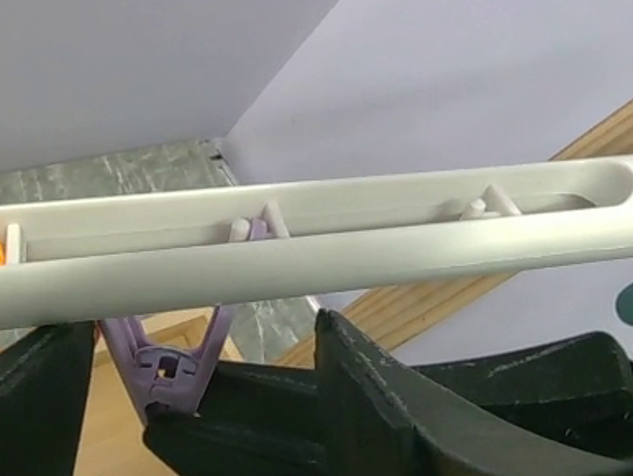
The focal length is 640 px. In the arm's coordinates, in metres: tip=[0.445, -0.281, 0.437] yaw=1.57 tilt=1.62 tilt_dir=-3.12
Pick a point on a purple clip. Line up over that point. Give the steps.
Purple clip: at (171, 363)
Going straight down, the gripper lands at: (203, 320)
Error right in the image ≈ 0.006 m (measured in the arm's xy plane; from this camera angle, the point appears left of the landing spot)
Error up in the image ≈ 0.004 m
Image right, in the arm's axes = (cos(yaw), sin(yaw)) = (cos(1.57), sin(1.57)) = (0.001, 1.000)
Image up, in the arm's axes = (-sin(yaw), cos(yaw)) = (-1.000, 0.001)
Move = error right * image right + error up * image up = 0.006 * (0.001, 1.000) + 0.004 * (-1.000, 0.001) = (-0.004, 0.006) m
Target = tip + move = (0.445, -0.281) + (-0.004, 0.006) = (0.441, -0.275) m
Length of the move = sqrt((-0.004)^2 + 0.006^2) = 0.007 m
Lined up to begin with (within 0.02 m)? 0.007 < 0.02, so yes
